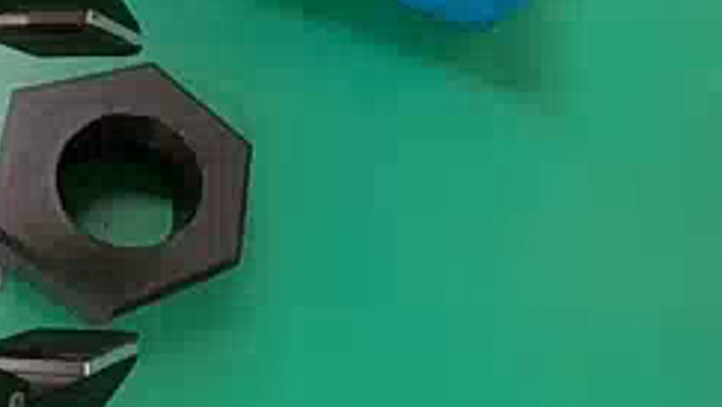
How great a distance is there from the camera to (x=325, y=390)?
306 mm

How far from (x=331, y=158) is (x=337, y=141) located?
11 millimetres

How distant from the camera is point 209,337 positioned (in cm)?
28.7

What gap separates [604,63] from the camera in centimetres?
46.5

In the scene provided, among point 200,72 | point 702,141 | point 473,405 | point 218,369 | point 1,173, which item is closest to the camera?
point 1,173

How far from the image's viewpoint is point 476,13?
0.380 meters

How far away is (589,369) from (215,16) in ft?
0.974

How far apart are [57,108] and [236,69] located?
0.351ft

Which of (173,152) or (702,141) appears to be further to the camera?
(702,141)

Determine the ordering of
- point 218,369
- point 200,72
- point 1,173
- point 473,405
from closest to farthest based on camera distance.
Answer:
point 1,173
point 218,369
point 200,72
point 473,405

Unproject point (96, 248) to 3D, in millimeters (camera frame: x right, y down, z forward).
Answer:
(-89, 15, 226)

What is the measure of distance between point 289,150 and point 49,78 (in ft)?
0.360

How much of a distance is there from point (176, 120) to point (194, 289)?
0.079 meters

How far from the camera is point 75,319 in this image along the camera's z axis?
10.24 inches

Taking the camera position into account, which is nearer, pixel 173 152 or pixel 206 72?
pixel 173 152

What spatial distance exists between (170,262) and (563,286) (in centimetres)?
25.2

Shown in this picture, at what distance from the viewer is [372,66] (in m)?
0.364

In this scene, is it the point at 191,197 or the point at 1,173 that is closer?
the point at 1,173

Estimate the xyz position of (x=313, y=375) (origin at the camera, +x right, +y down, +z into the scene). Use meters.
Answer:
(-0.022, 0.081, 0.305)

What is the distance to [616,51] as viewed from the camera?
475mm

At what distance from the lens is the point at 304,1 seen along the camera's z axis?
353mm

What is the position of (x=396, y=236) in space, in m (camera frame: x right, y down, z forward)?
(0.020, 0.017, 0.344)

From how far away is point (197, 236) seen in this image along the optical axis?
0.243 meters
